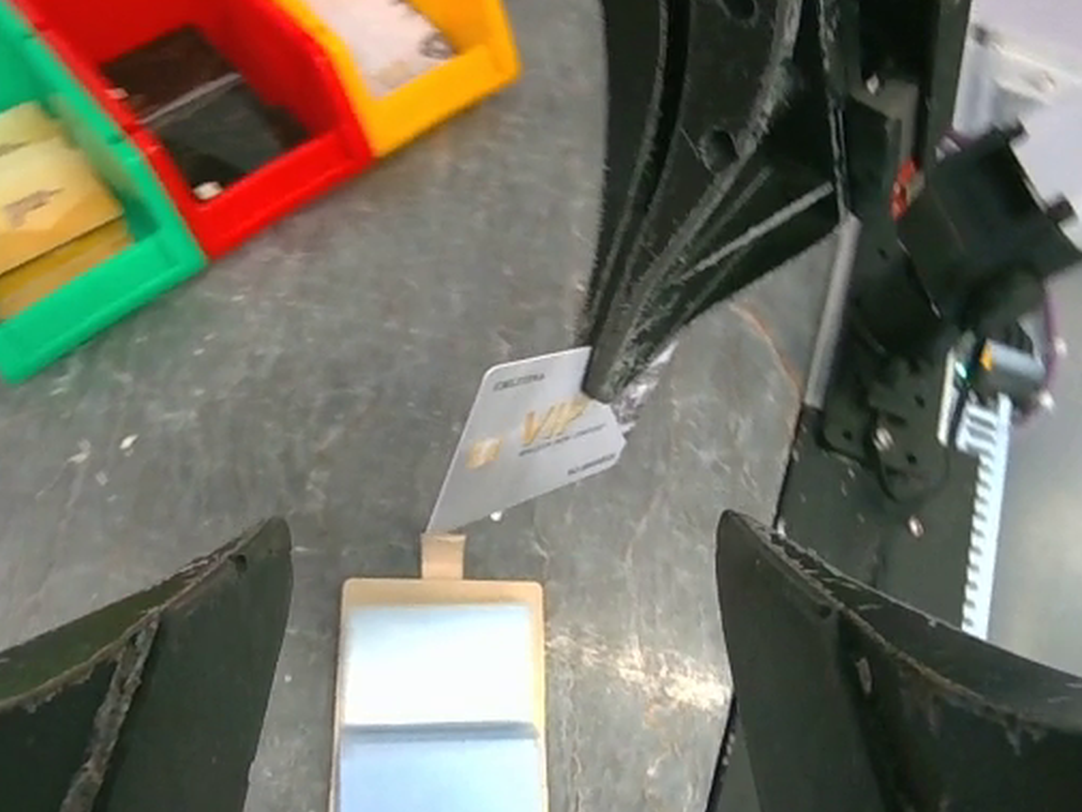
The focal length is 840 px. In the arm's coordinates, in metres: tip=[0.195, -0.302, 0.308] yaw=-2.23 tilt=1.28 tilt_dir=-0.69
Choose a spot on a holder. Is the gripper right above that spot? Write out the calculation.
Holder: at (440, 744)
Going straight down, the gripper lands at: (457, 698)
Error right in the image ~ -0.008 m
Error up in the image ~ -0.021 m
Image right, in the arm's axes = (cos(yaw), sin(yaw)) = (cos(-2.23), sin(-2.23)) = (-0.612, -0.790)
Image up, in the arm's axes = (-sin(yaw), cos(yaw)) = (0.790, -0.612)
Move = error right * image right + error up * image up = -0.008 * (-0.612, -0.790) + (-0.021) * (0.790, -0.612) = (-0.012, 0.019) m
Target = tip + move = (0.195, -0.302) + (-0.012, 0.019) = (0.183, -0.283) m
Distance to move = sqrt((-0.012)**2 + 0.019**2) = 0.022 m
Lined up (within 0.02 m)? 0.022 >= 0.02, so no
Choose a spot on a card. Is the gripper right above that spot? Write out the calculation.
Card: at (532, 448)
Going straight down, the gripper lands at: (457, 698)
Error right in the image ~ 0.014 m
Error up in the image ~ 0.044 m
Image right, in the arm's axes = (cos(yaw), sin(yaw)) = (cos(-2.23), sin(-2.23)) = (-0.612, -0.790)
Image up, in the arm's axes = (-sin(yaw), cos(yaw)) = (0.790, -0.612)
Move = error right * image right + error up * image up = 0.014 * (-0.612, -0.790) + 0.044 * (0.790, -0.612) = (0.026, -0.038) m
Target = tip + move = (0.195, -0.302) + (0.026, -0.038) = (0.221, -0.340) m
Distance to move = sqrt(0.026**2 + (-0.038)**2) = 0.046 m
Lined up (within 0.02 m)? 0.046 >= 0.02, so no
